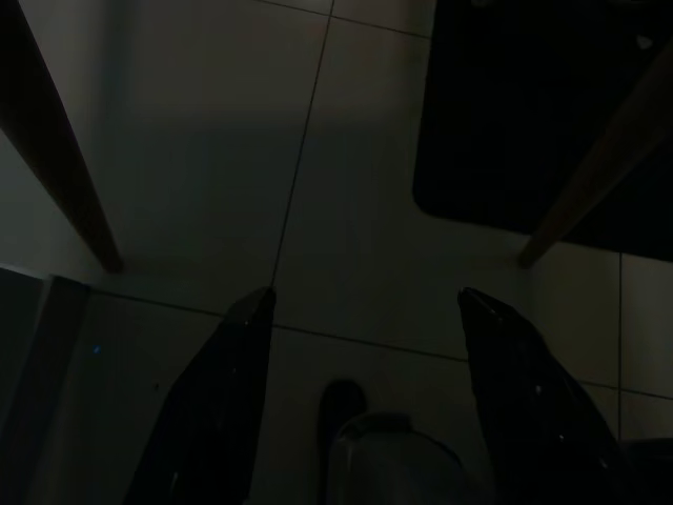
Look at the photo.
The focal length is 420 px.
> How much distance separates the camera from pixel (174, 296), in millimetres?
648 millimetres
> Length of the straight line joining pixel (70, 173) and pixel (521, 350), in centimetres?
46.1 centimetres
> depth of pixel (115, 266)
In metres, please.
0.635 metres
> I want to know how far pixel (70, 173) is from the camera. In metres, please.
0.416 metres
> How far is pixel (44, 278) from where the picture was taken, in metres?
0.588 metres
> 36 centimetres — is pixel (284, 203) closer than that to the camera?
no
